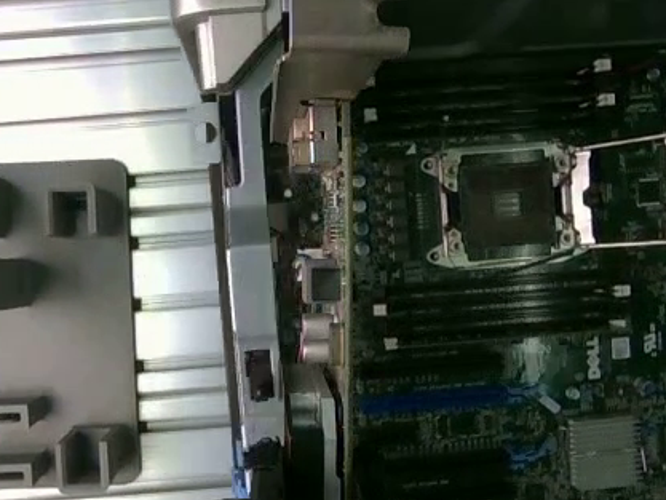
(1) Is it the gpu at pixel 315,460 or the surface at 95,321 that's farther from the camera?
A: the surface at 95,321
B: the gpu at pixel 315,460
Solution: A
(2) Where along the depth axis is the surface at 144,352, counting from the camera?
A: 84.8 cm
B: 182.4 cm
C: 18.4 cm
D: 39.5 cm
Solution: D
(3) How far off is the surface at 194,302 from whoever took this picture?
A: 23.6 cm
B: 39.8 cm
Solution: B
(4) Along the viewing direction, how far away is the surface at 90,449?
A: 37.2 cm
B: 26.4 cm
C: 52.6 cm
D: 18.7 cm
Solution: A
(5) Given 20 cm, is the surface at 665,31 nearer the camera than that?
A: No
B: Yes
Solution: A
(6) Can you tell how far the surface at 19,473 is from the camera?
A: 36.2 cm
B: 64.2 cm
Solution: A
